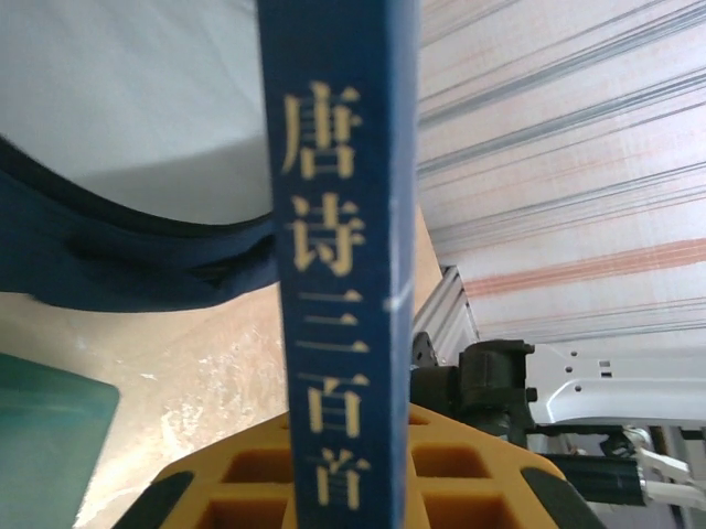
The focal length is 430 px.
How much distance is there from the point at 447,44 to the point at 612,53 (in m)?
0.22

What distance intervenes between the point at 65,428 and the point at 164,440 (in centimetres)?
7.0

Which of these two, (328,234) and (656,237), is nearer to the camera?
(328,234)

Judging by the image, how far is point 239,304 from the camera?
0.32 m

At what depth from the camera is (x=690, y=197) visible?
0.57 m

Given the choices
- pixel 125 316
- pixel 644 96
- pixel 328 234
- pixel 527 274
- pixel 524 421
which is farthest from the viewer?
pixel 527 274

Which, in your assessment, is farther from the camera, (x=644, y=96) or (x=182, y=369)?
(x=644, y=96)

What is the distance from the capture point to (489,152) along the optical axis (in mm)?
666

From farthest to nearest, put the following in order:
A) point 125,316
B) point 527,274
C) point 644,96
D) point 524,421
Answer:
point 527,274 → point 644,96 → point 524,421 → point 125,316

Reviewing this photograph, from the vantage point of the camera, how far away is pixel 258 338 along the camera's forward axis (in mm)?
335

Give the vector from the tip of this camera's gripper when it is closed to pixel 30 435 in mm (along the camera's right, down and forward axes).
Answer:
(-139, 41, 91)

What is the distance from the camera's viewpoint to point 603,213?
0.63 m

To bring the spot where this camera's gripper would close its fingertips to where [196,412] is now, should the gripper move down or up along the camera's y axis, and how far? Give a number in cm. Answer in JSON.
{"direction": "down", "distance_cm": 6.3}

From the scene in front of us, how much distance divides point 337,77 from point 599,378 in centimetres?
41.4

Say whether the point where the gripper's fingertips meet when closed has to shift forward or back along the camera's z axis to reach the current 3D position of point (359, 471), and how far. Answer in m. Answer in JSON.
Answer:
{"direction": "back", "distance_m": 0.044}

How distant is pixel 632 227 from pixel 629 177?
74 millimetres

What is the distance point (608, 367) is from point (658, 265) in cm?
34.5

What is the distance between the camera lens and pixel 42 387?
193 mm

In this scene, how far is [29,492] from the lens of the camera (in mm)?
182

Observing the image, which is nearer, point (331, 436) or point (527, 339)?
point (331, 436)

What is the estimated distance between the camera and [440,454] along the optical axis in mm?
71

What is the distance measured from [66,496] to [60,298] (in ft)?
0.30

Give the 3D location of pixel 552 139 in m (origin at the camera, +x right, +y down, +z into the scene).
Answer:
(0.296, -0.178, 0.622)

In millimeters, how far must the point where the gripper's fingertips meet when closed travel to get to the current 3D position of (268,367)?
257

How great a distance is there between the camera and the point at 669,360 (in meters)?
0.36

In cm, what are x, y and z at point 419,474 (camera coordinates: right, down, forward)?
(1.2, 3.6, 7.1)

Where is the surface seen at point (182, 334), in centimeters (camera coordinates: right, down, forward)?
(-10.8, 4.7, 27.9)
